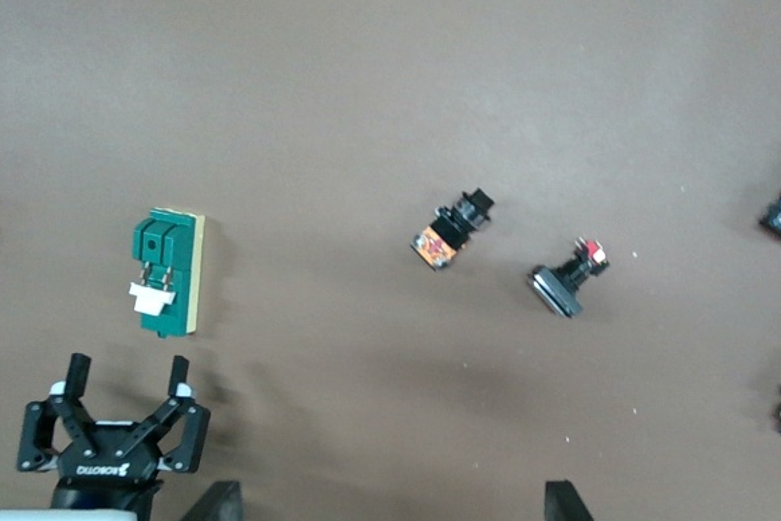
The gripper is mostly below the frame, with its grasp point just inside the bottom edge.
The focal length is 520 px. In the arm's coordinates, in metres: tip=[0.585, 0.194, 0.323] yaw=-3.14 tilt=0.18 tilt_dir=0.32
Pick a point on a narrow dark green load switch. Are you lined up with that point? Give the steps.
Narrow dark green load switch: pixel (168, 239)
Going straight down, the gripper lands at: (470, 314)
Gap right in the picture ≈ -0.270 m
Gap up in the picture ≈ 0.073 m
Picture right, in the arm's axes = (cos(yaw), sin(yaw)) = (cos(-3.14), sin(-3.14)) = (-1.000, -0.002)
Picture up, in the arm's axes = (-sin(yaw), cos(yaw)) = (0.002, -1.000)
Move = gap right * picture right + gap up * picture up = -0.270 * (-1.000, -0.002) + 0.073 * (0.002, -1.000) = (0.270, -0.072) m
Target = tip + move = (0.585, 0.194) + (0.270, -0.072) = (0.855, 0.122) m
Length of the move = sqrt(0.270^2 + (-0.072)^2) = 0.279 m
Lined up (within 0.02 m)? 0.279 >= 0.02, so no
